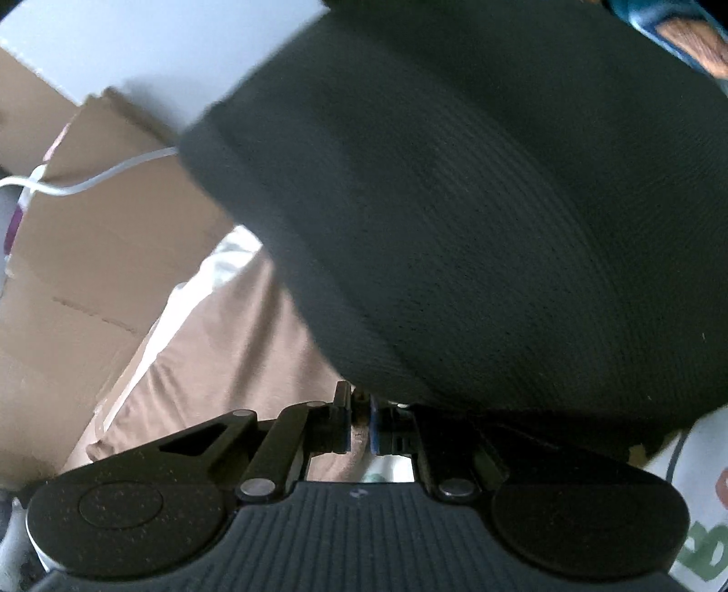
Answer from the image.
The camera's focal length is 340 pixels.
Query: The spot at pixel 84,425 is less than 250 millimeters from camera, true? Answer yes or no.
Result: no
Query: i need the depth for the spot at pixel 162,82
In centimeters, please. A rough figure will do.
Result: 19 centimeters
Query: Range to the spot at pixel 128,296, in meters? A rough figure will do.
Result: 0.32 meters
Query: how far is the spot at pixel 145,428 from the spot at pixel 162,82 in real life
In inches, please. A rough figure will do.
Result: 12 inches
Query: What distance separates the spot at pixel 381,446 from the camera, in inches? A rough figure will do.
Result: 4 inches
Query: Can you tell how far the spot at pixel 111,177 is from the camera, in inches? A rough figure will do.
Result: 9 inches
